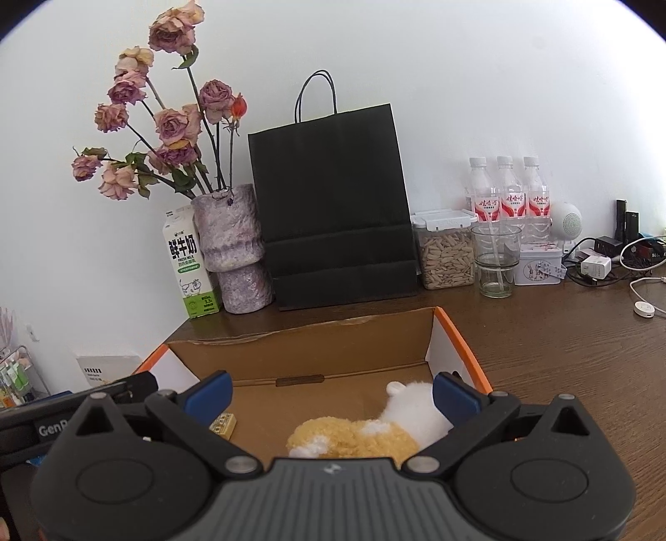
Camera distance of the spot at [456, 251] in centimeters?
Depth: 49.7cm.

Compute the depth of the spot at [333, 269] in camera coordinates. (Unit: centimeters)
The spot at [333, 269] sits about 53.2cm away.

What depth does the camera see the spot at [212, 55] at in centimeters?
It's roughly 48.1cm from the lens.

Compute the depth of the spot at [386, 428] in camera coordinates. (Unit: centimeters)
Roughly 19.1cm from the viewpoint.

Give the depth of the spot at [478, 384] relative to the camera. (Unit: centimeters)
I'd say 19.6cm.

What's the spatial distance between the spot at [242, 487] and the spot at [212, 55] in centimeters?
Roughly 76.0cm.

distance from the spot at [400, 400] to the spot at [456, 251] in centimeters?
The distance is about 35.5cm.

